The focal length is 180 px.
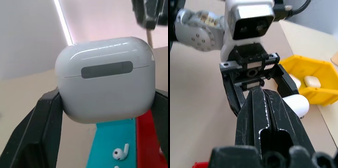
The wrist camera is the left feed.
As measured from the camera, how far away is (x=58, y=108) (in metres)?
0.089

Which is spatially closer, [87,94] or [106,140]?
[87,94]

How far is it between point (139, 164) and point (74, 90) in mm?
132

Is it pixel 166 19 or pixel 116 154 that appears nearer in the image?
pixel 166 19

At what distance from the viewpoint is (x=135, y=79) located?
85 millimetres

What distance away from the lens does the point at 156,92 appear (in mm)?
93

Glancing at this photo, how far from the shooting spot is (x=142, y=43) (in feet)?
0.267

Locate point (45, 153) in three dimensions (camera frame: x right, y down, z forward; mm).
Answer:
(-14, 25, 64)

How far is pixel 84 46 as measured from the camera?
0.084 metres

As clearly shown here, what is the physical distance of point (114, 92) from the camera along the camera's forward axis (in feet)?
0.285

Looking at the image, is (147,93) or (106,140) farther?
(106,140)

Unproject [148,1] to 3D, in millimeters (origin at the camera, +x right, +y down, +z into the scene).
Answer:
(29, -37, 77)

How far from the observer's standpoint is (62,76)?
84 millimetres

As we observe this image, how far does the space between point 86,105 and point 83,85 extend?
12 mm

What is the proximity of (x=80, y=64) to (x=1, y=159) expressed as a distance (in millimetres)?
49

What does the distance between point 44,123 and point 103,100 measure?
34 mm

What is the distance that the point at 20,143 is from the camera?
0.202ft

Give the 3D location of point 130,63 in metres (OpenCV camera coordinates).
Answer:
(0.022, -0.010, 0.081)

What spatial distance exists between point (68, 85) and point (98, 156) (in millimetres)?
189

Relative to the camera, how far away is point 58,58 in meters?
0.084
